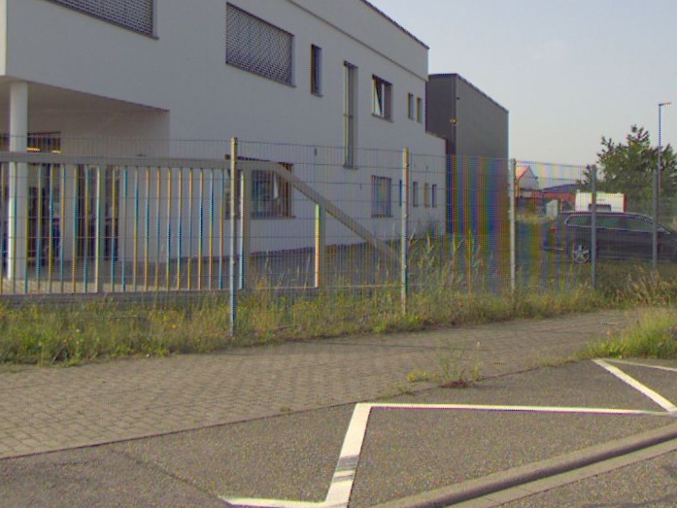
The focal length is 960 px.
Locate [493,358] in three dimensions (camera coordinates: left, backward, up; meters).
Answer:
(-1.42, -9.10, -0.93)

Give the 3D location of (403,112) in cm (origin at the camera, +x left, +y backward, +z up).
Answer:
(-288, -4357, 622)

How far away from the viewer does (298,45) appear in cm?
3006

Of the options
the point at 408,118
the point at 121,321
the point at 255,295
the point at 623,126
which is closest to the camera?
the point at 121,321

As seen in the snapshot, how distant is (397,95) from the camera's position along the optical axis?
4254 cm

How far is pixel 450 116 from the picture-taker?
5137 centimetres

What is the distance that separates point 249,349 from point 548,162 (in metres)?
7.12

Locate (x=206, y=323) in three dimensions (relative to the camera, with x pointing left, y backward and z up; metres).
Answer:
(1.42, -10.20, -0.71)

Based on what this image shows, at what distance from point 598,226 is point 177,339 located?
886cm

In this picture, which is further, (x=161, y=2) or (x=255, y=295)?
(x=161, y=2)

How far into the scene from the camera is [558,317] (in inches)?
484

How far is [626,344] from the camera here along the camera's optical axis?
10.3 m

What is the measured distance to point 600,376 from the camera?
27.8 ft

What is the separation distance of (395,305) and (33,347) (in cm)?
461

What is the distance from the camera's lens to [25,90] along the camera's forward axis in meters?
18.7

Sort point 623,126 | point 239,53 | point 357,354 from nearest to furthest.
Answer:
point 357,354
point 239,53
point 623,126

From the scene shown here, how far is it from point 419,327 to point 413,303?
3.11ft

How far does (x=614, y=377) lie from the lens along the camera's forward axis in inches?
333

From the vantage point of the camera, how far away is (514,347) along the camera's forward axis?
9.81 m

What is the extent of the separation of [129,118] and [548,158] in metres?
10.9

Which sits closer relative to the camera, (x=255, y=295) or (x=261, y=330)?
(x=261, y=330)

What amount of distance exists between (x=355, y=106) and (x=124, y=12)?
17.0 metres

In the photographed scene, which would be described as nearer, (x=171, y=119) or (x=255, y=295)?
(x=255, y=295)
